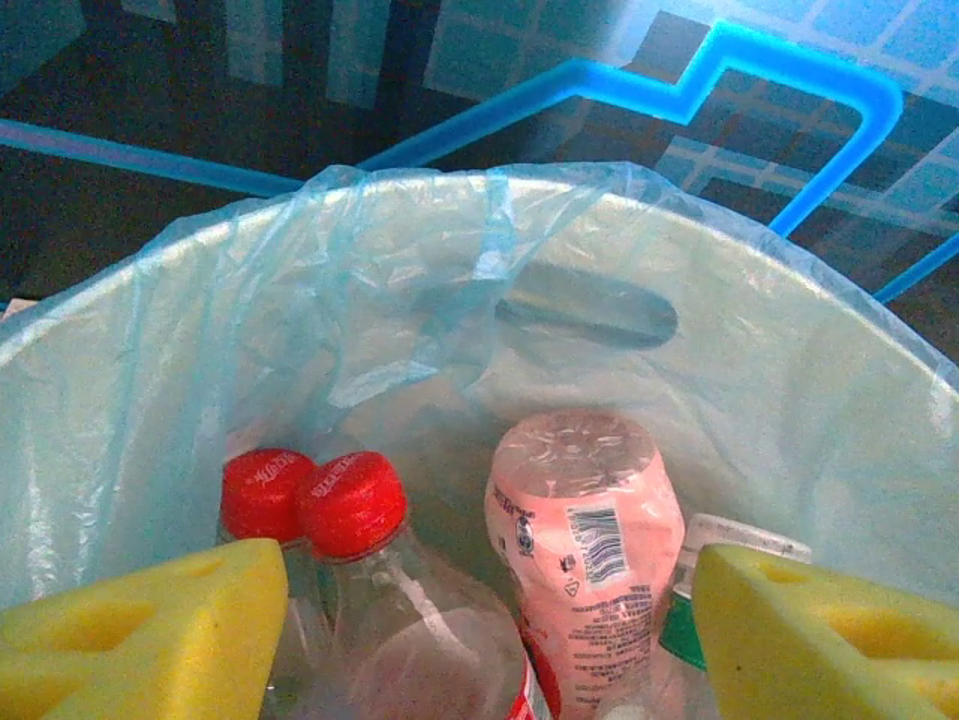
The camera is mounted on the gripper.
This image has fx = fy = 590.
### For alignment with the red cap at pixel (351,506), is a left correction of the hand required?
yep

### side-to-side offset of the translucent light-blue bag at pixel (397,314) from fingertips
left: 2.6cm

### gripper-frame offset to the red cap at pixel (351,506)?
left: 3.7cm / down: 3.3cm / forward: 5.3cm

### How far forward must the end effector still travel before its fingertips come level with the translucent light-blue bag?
~8.3cm

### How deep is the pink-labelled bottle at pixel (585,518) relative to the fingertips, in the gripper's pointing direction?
~7.6cm

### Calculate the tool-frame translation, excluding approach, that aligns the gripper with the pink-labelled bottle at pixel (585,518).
right: 3.1cm / down: 5.7cm

